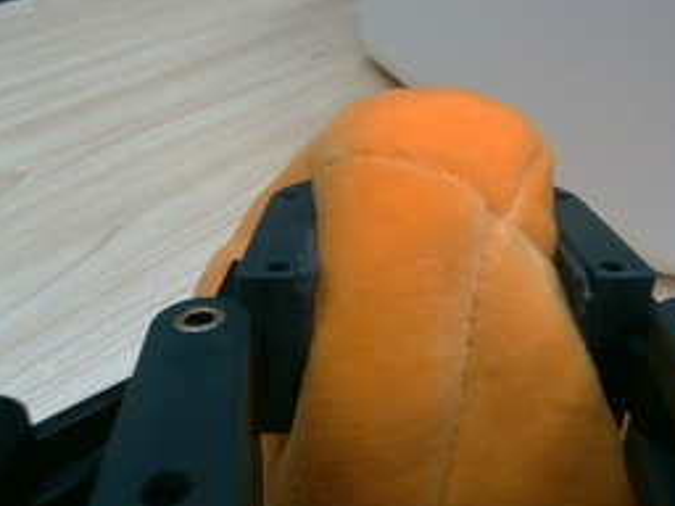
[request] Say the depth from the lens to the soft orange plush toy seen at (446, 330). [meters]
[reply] Around 0.077 meters.
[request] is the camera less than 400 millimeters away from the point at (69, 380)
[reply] Yes.
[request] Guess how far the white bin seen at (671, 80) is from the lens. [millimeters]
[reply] Estimated at 177 millimeters.
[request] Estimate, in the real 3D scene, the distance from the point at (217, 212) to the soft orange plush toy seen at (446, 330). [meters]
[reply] Best guess: 0.206 meters.
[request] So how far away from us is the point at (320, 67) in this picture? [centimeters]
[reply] The depth is 34.9 centimeters.
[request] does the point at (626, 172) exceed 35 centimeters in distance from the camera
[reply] No.
